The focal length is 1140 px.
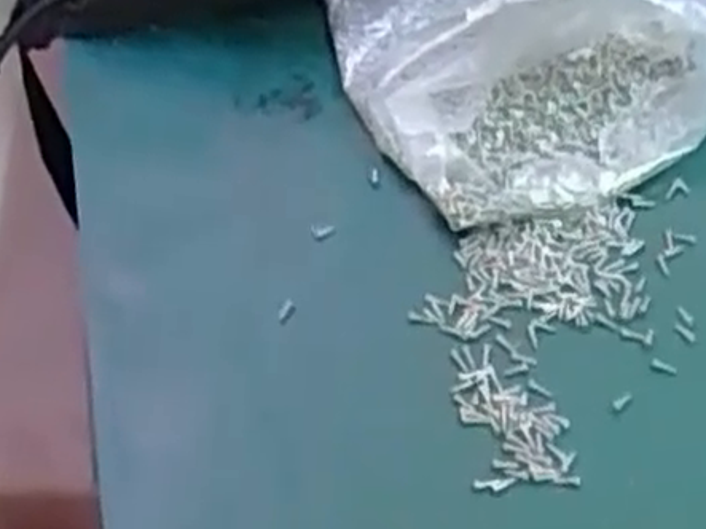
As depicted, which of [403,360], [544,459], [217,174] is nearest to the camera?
[544,459]

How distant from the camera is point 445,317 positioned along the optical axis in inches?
15.70

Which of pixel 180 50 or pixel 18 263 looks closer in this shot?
pixel 180 50

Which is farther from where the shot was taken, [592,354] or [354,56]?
[354,56]

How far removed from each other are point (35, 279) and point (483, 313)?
1.654 ft

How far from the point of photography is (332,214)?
443 mm

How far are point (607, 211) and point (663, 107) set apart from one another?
58 mm

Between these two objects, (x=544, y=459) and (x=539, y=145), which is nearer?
(x=544, y=459)

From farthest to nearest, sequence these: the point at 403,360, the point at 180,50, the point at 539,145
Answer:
the point at 180,50
the point at 539,145
the point at 403,360

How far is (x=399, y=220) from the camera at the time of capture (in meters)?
0.43

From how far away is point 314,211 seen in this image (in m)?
0.45

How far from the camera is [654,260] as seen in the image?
39.8 cm

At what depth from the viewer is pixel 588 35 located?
1.465 ft

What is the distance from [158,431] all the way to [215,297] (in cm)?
5.2

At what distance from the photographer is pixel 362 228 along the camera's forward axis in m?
0.43

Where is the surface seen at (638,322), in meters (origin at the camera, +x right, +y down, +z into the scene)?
(0.097, 0.020, 0.381)

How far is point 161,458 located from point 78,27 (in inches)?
9.93

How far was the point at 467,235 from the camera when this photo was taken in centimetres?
41.6

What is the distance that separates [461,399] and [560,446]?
3.6cm

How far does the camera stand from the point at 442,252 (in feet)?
1.37

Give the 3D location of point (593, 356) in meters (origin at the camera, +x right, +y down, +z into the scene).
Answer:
(0.080, 0.031, 0.374)

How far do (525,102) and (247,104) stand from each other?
0.12 meters

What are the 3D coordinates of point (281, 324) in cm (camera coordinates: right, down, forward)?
(-2.5, 2.1, 41.4)
